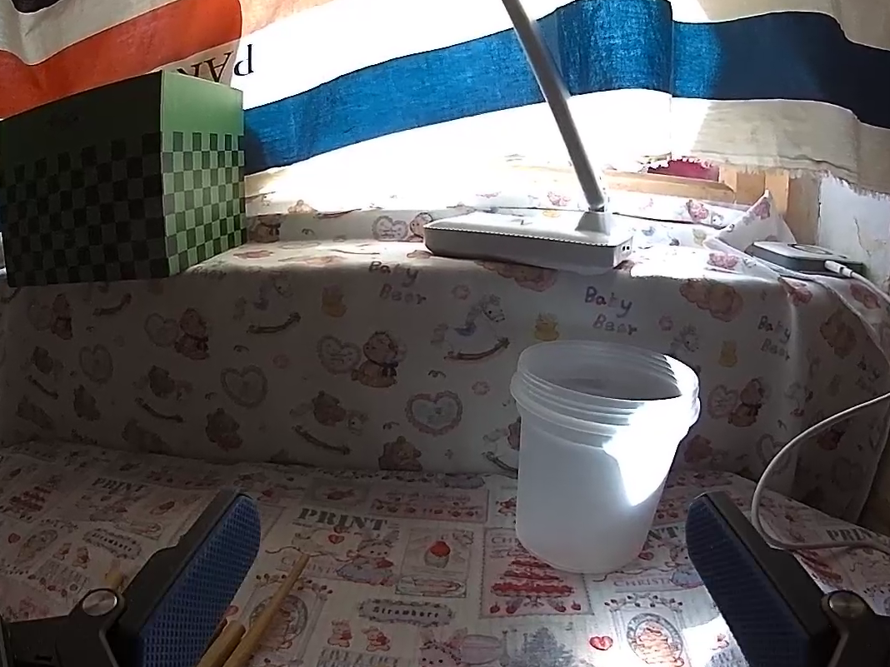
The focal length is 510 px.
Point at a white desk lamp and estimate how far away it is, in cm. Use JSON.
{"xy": [533, 239], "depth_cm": 29.7}
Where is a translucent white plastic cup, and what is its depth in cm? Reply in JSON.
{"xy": [596, 460], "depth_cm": 22.2}
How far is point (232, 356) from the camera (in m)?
0.32
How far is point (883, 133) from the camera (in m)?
0.26
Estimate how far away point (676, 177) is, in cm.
44.8
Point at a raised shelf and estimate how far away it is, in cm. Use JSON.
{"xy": [308, 318], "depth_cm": 30.8}
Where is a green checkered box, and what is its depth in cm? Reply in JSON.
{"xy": [121, 185], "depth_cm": 25.4}
